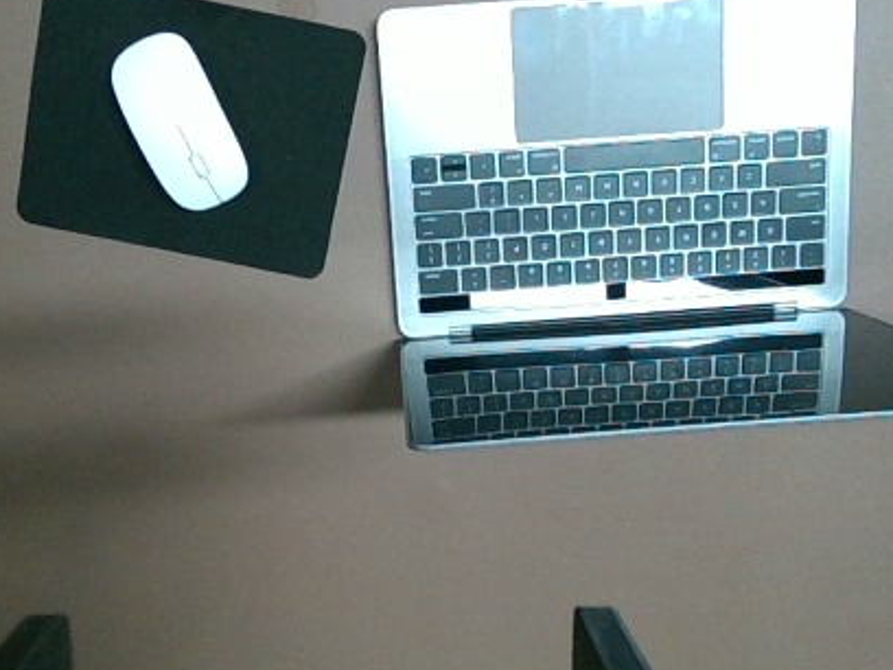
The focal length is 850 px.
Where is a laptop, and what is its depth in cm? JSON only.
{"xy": [620, 169], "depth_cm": 55.0}
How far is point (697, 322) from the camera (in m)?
0.560
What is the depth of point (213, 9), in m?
0.533
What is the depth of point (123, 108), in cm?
52.4
